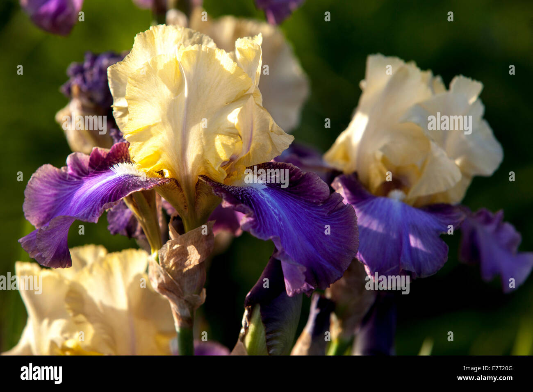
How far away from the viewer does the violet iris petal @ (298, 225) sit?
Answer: about 12.1 inches
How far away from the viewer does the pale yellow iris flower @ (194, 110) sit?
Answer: about 12.2 inches
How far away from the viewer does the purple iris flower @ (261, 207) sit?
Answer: about 12.0 inches
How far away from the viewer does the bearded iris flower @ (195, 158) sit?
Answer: about 12.4 inches
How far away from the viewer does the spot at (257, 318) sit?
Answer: about 13.3 inches
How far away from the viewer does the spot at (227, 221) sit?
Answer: about 15.2 inches
